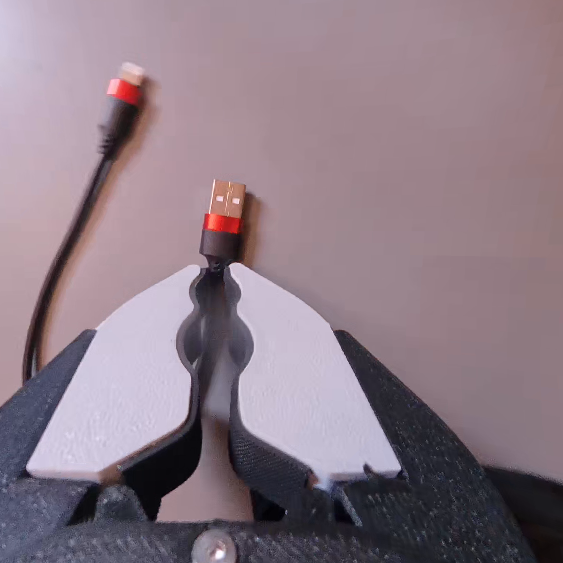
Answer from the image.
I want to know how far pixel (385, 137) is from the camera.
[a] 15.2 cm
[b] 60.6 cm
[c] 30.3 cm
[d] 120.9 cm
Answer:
a
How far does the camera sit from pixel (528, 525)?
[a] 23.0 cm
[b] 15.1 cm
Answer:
b
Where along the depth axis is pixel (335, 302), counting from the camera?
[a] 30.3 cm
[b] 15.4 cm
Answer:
b
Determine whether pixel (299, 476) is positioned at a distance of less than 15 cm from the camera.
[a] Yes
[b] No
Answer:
a
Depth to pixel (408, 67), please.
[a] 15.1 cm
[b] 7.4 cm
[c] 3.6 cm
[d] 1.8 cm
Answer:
a
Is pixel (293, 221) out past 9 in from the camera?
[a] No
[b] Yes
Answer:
a
